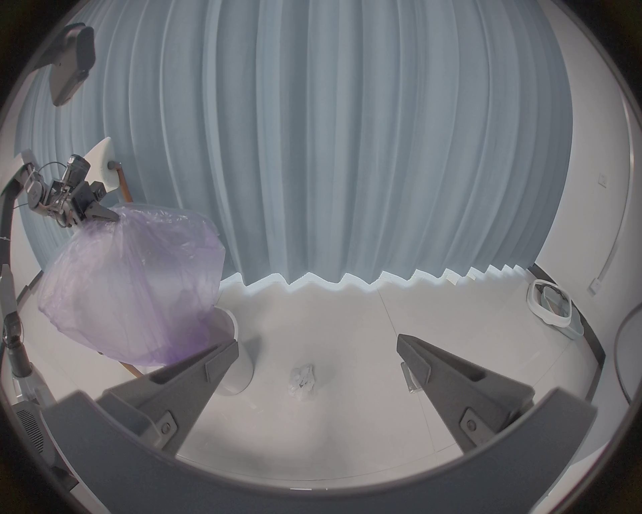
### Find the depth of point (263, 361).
50.9 cm

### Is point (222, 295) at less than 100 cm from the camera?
Yes

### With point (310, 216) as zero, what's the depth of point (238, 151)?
-17.3 cm

